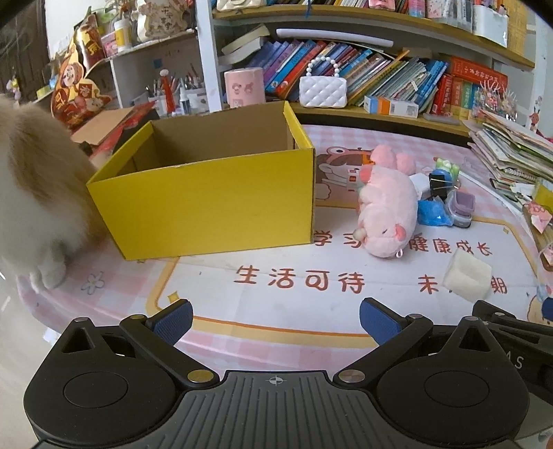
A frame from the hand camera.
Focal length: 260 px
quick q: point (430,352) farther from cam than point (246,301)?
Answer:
No.
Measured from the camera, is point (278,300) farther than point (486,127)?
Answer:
No.
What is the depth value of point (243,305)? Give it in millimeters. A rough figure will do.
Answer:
~246 mm.
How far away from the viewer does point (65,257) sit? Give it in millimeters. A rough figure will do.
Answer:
~288 mm.
